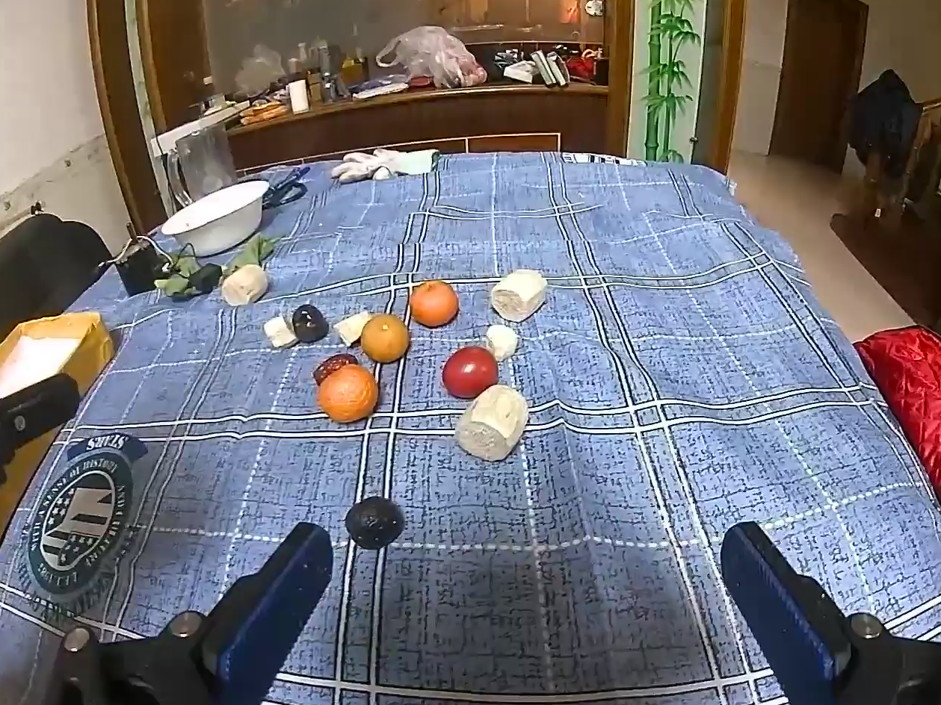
how wide is the beige chunk seen at <491, 424>, more than 5.3 cm?
no
Estimate the distance that separates the red tomato seen at <470, 370> and the beige chunk seen at <491, 424>. [cm]
4.9
